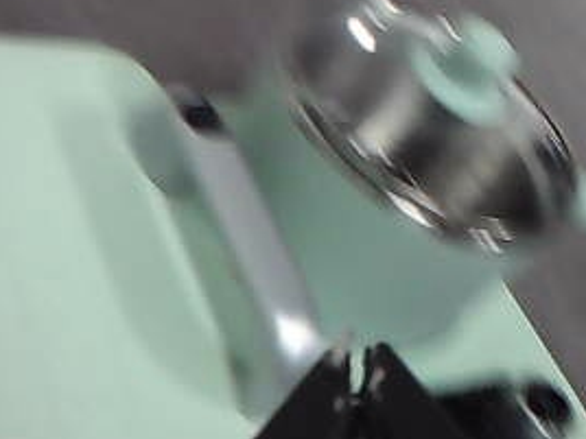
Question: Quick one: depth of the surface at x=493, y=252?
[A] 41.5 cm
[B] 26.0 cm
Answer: [A] 41.5 cm

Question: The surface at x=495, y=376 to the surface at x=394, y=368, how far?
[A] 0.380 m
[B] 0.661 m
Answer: [A] 0.380 m

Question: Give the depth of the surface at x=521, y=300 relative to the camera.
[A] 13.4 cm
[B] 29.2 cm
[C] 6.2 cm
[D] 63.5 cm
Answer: [D] 63.5 cm

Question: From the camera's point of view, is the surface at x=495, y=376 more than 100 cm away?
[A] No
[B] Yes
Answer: [A] No

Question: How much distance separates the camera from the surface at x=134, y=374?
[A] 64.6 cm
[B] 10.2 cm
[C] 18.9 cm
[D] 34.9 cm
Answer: [D] 34.9 cm

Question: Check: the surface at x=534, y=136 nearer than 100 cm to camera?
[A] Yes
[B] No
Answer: [A] Yes

